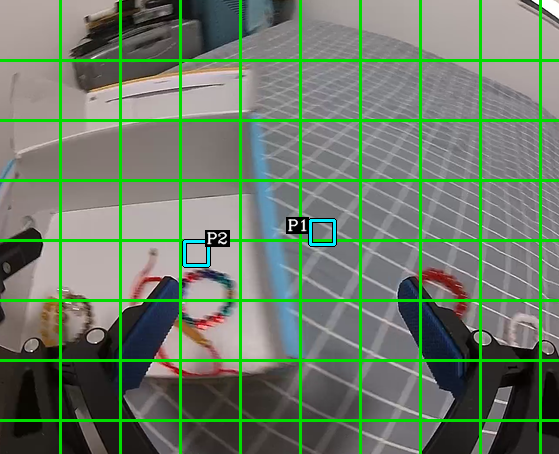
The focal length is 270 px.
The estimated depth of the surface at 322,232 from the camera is 31.5 centimetres.
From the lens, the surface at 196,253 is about 28.9 centimetres away.
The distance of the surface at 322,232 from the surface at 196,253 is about 14.8 centimetres.
